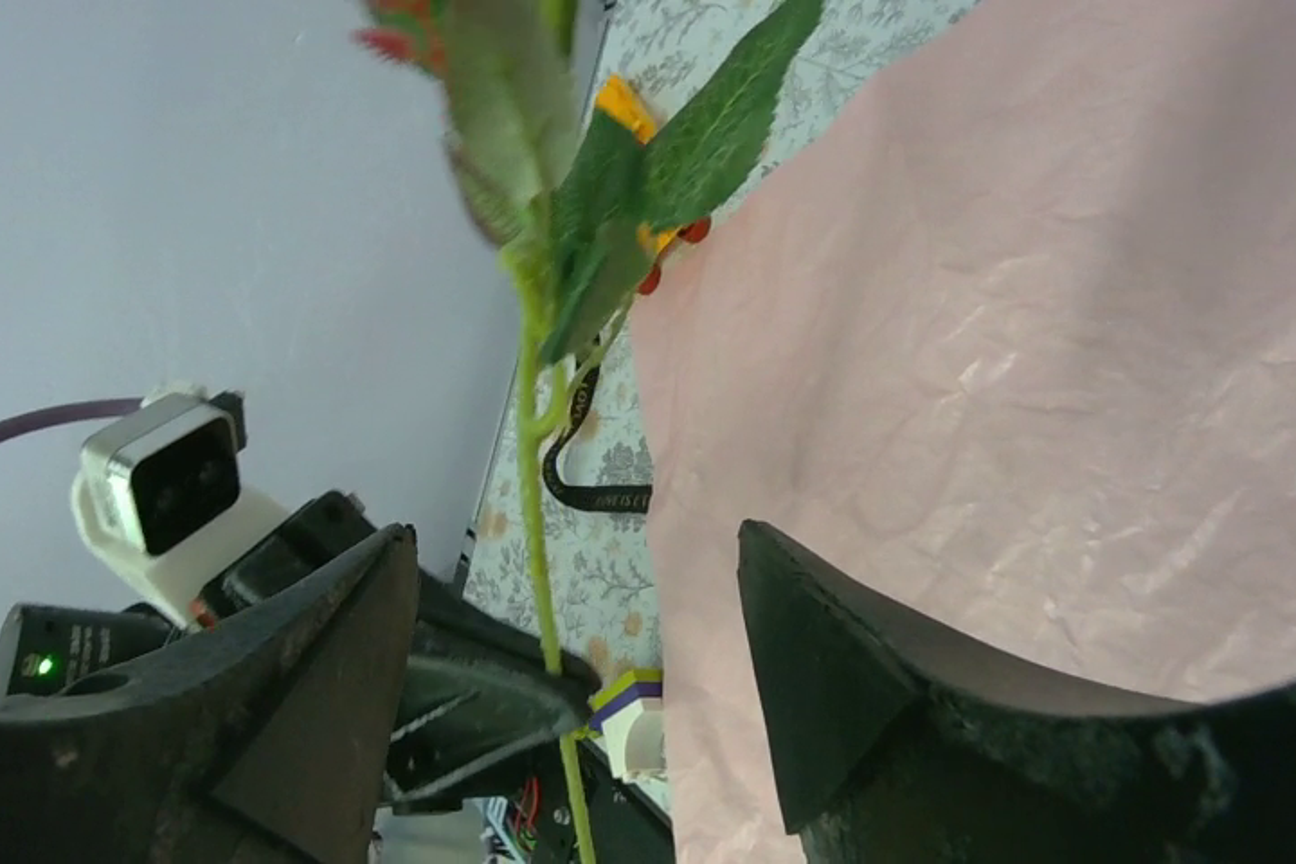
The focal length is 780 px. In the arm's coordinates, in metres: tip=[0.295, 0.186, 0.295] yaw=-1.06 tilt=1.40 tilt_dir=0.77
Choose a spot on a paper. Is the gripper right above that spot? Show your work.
Paper: pixel (990, 341)
Going straight down, the gripper lands at: (1196, 641)
Offset right in the picture ≈ -0.048 m
Offset up in the picture ≈ 0.152 m
Picture right, in the arm's axes = (cos(yaw), sin(yaw)) = (cos(-1.06), sin(-1.06)) = (0.489, -0.872)
Picture up, in the arm's axes = (-sin(yaw), cos(yaw)) = (0.872, 0.489)
Move = offset right × picture right + offset up × picture up = -0.048 × (0.489, -0.872) + 0.152 × (0.872, 0.489) = (0.109, 0.116) m
New position = tip + move = (0.295, 0.186) + (0.109, 0.116) = (0.404, 0.302) m
Length of the move = √(0.109² + 0.116²) = 0.159 m
Lined up (within 0.02 m)? 0.159 ≥ 0.02, so no
